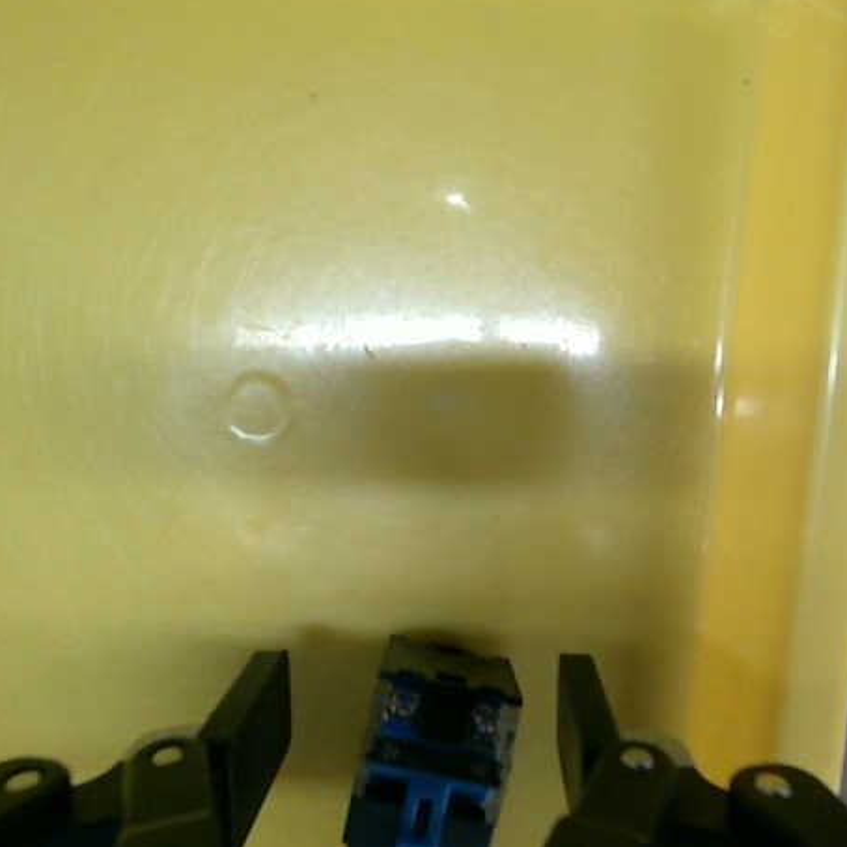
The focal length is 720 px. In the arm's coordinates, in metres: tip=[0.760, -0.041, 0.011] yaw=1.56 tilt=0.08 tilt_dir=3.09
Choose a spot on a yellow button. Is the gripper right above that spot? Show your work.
Yellow button: pixel (431, 752)
Where the gripper would land: (427, 691)
Gap right in the image ≈ 0.002 m
Gap up in the image ≈ -0.003 m
Image right, in the arm's axes = (cos(yaw), sin(yaw)) = (cos(1.56), sin(1.56)) = (0.011, 1.000)
Image up, in the arm's axes = (-sin(yaw), cos(yaw)) = (-1.000, 0.011)
Move = gap right * image right + gap up * image up = 0.002 * (0.011, 1.000) + (-0.003) * (-1.000, 0.011) = (0.003, 0.002) m
Goal = tip + move = (0.760, -0.041) + (0.003, 0.002) = (0.763, -0.039) m
Length of the move = sqrt(0.003^2 + 0.002^2) = 0.004 m
Lined up (within 0.02 m)? 0.004 < 0.02, so yes
